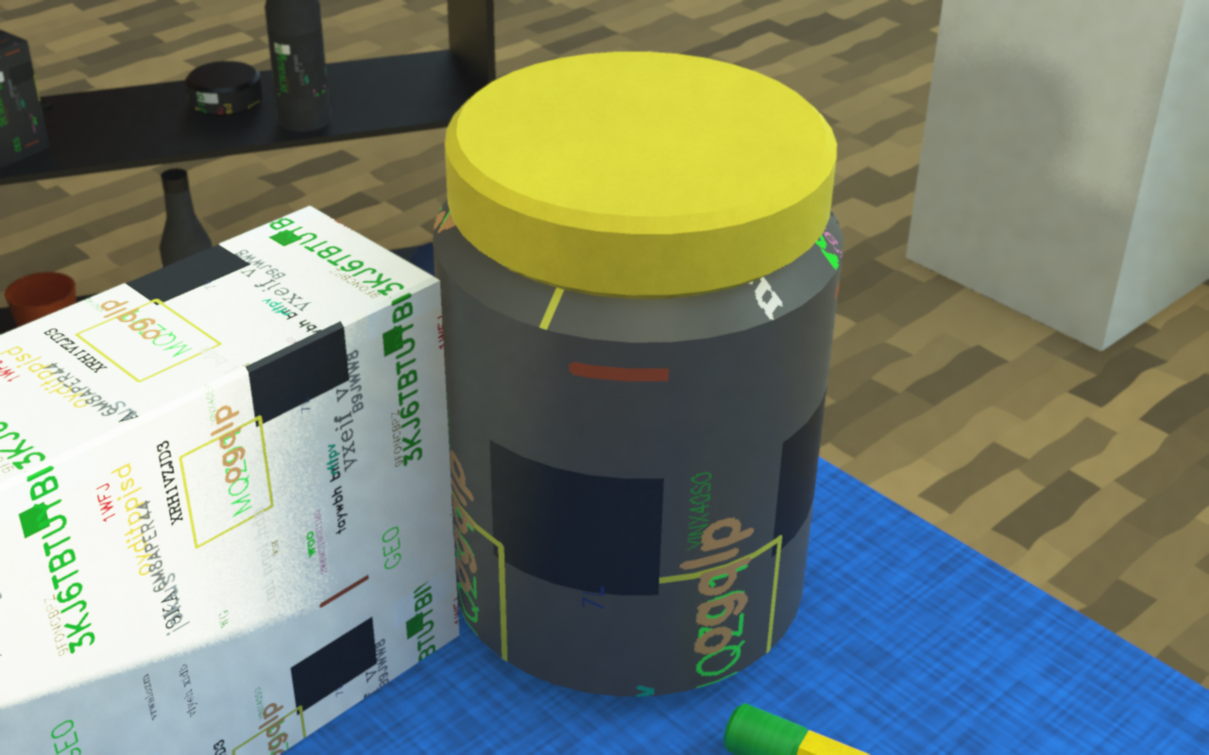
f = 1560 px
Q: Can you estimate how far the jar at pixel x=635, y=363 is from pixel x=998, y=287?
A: 184 cm
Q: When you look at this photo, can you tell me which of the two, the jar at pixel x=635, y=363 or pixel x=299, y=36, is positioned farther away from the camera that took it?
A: pixel x=299, y=36
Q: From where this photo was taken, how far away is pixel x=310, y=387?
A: 25 cm
